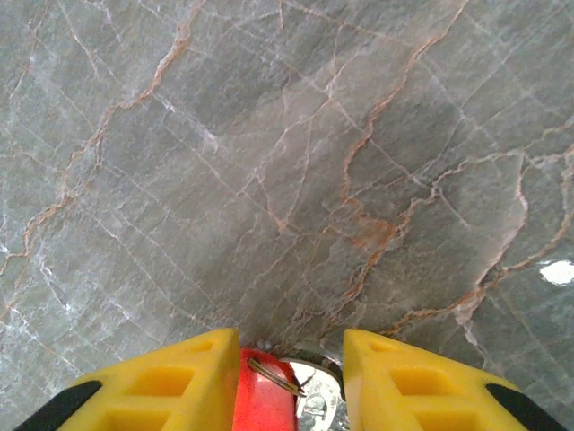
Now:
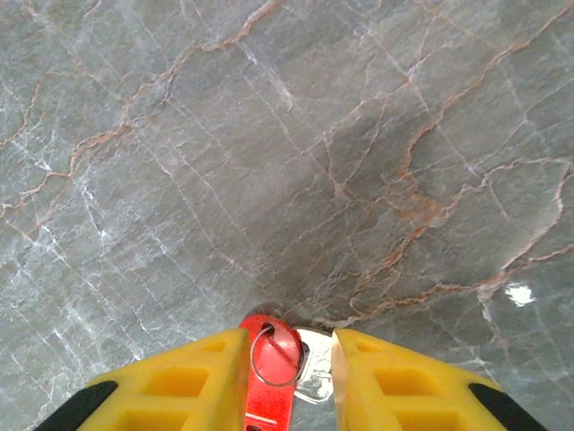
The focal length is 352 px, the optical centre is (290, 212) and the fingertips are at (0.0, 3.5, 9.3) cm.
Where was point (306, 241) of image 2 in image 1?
[261, 286]
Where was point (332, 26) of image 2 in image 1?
[239, 58]
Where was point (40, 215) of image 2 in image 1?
[8, 298]
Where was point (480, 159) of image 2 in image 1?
[423, 167]
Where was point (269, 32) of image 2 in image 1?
[180, 77]
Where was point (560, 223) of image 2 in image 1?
[528, 223]
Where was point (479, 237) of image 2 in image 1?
[442, 253]
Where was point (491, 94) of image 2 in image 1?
[419, 95]
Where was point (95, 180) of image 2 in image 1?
[50, 255]
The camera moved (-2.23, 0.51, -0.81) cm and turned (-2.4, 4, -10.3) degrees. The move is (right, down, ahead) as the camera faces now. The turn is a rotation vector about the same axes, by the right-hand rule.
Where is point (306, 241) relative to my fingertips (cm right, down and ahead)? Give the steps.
Same point in image 1: (261, 286)
Lens distortion: small
Corrected for the turn = (261, 286) rotated by (2.4, -4, 10.3) degrees = (225, 263)
Shift in x = 225 - 306 = -81 px
Pixels from centre = 225 - 290 = -65 px
Depth = (focal length * move right - pixels from centre * move ahead) / shift = (352 * (-2.23) - (-65) * (-0.81)) / (-81) = (-784.96 - 52.65) / (-81) = -837.61 / (-81) = 10.3 cm
Right of the camera = (x - centre x) * depth / focal length = (306 - 290) * 10.3 / 352 = 0.5 cm
Down from the camera = (y - centre y) * depth / focal length = (241 - 212) * 10.3 / 352 = 0.8 cm
Offset = (right, down, depth) - fingertips = (0.5, 0.8, 10.3) - (0.0, 3.5, 9.3) = (0.5, -2.7, 1.0) cm
Is that point where the fingertips would close? no
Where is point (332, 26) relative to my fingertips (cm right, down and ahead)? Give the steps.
Same point in image 1: (239, 58)
Lens distortion: small
Corrected for the turn = (239, 58) rotated by (2.4, -4, 10.3) degrees = (243, 29)
Shift in x = 243 - 332 = -89 px
Pixels from centre = 243 - 290 = -47 px
Depth = (focal length * move right - pixels from centre * move ahead) / shift = (352 * (-2.23) - (-47) * (-0.81)) / (-89) = (-784.96 - 38.07) / (-89) = -823.03 / (-89) = 9.2 cm
Right of the camera = (x - centre x) * depth / focal length = (332 - 290) * 9.2 / 352 = 1.1 cm
Down from the camera = (y - centre y) * depth / focal length = (26 - 212) * 9.2 / 352 = -4.9 cm
Offset = (right, down, depth) - fingertips = (1.1, -4.9, 9.2) - (0.0, 3.5, 9.3) = (1.1, -8.4, -0.1) cm
Is that point where the fingertips would close? no
